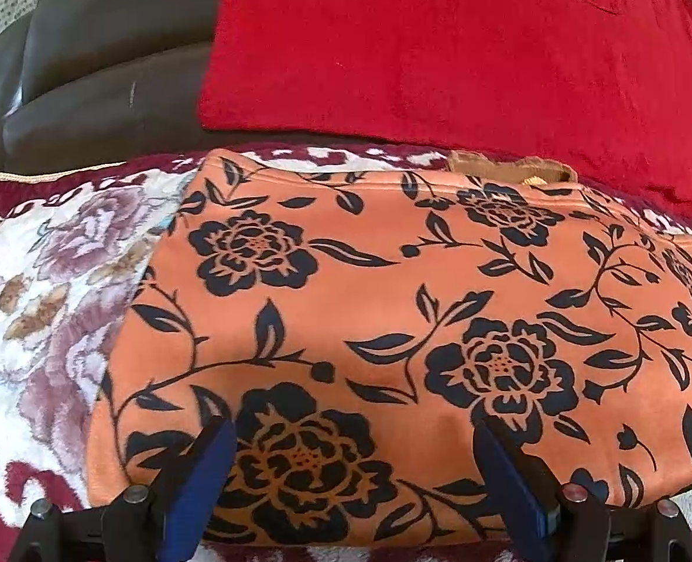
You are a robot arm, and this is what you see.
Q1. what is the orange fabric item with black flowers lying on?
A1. It's lying on a maroon-and-white floral blanket.

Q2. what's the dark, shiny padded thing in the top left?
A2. It looks like part of a dark leather sofa.

Q3. quick q: the red plush cushion at 448,34 under 73 centimeters from the cam? (yes/no)
A3. yes

Q4. How far away does point 437,239 sit from the point where this was shot (centimeters)?
A4. 21.7

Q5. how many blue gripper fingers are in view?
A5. Two

Q6. Find the depth of point 195,422. I need it in centimeters.
A6. 13.4

